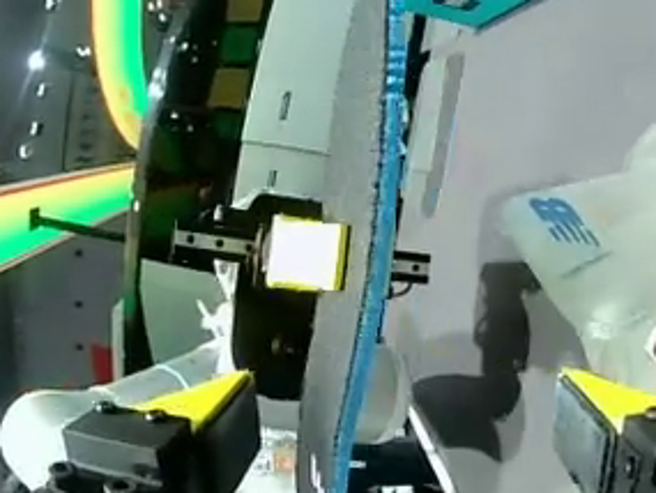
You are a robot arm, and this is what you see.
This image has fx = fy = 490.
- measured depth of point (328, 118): 8 ft
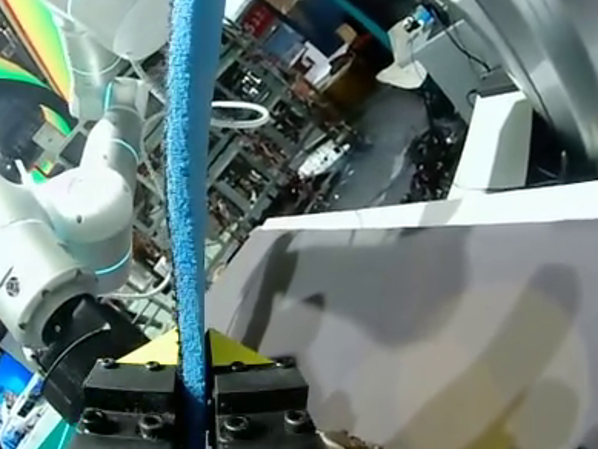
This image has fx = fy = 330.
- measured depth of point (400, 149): 7 ft
